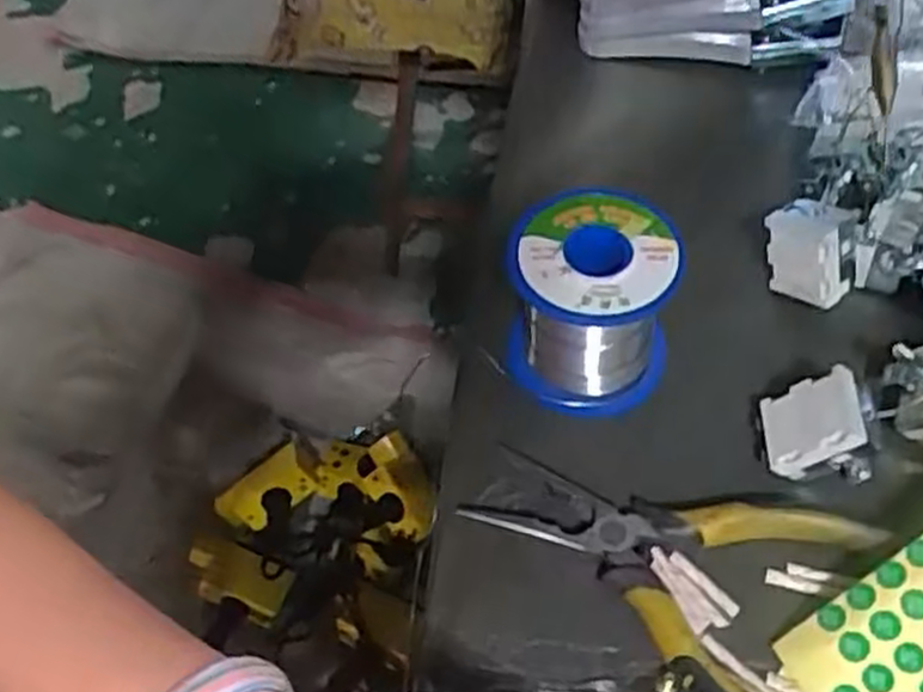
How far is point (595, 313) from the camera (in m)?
0.339
